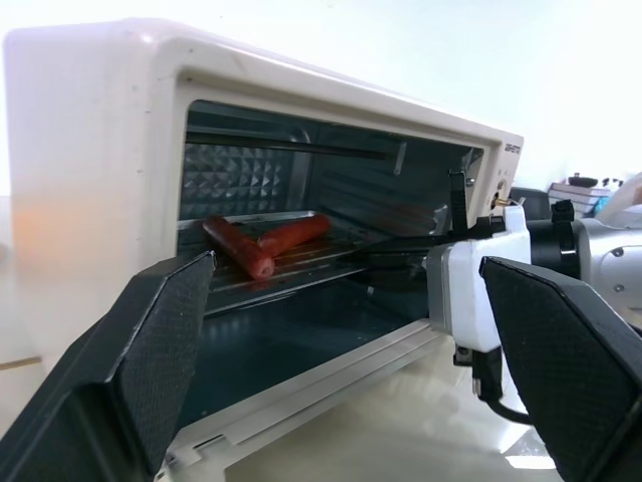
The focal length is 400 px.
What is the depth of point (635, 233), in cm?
20.0
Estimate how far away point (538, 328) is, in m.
0.078
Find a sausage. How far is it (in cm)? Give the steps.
Pixel: (235, 243)
Edge pixels: (230, 255), (247, 237)
Apparent span = sqrt((247 - 230)^2 + (255 - 237)^2) = 25 px
Actual span: about 2.4 cm
Distance = focal length * actual span / apparent span = 400 * 2.4 / 25 = 38.4 cm
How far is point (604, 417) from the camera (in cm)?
6.1
